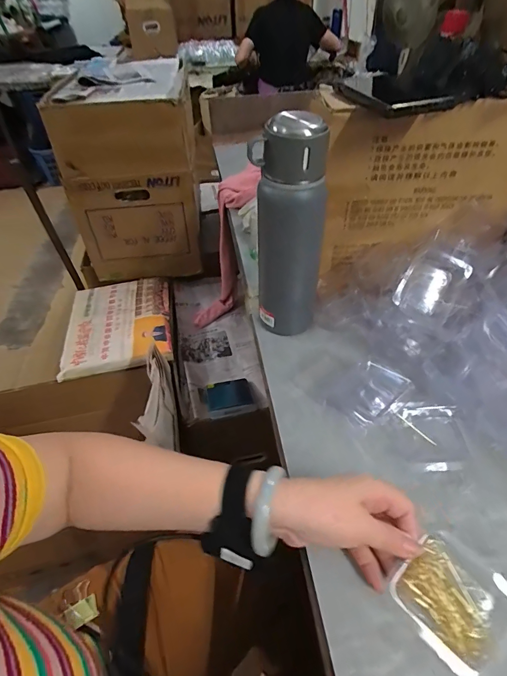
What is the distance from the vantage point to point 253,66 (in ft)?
7.709

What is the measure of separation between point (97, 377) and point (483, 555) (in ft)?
2.815

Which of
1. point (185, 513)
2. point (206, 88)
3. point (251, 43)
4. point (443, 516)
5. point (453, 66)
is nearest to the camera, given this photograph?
point (185, 513)

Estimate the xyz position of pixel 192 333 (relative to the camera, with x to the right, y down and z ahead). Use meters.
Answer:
(-0.179, -0.014, 1.084)

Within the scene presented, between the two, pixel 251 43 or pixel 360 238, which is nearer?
pixel 360 238

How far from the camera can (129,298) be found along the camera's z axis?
3.570ft

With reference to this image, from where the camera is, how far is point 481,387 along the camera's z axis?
1.410 ft

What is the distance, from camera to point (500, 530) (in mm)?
353

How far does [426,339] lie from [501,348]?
81 mm

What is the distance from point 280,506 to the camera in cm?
29.0

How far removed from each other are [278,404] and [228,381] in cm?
49.7

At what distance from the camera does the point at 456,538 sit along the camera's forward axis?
1.130 ft

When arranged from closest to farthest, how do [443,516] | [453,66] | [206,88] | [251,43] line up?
[443,516] → [453,66] → [251,43] → [206,88]

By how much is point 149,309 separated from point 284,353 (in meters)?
0.631

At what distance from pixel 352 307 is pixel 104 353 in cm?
66.2

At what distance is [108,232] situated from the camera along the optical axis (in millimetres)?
1084

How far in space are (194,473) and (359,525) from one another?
0.451 feet

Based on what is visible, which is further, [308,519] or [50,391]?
[50,391]

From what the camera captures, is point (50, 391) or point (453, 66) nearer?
point (453, 66)

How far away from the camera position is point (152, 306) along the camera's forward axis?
3.466 feet

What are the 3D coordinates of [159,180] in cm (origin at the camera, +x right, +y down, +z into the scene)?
(-24.6, -41.4, 97.6)

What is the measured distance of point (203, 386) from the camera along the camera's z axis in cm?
92.8

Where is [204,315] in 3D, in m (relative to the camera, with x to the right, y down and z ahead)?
(-0.149, -0.070, 1.134)
